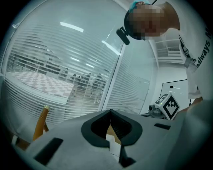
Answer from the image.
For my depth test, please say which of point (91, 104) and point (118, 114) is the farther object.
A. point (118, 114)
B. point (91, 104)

B

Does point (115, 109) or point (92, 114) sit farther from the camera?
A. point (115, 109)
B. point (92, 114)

A

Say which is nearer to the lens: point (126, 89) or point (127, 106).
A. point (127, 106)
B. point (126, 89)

B

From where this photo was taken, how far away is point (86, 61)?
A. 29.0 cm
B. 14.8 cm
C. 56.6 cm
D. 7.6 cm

A

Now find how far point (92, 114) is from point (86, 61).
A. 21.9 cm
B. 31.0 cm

B

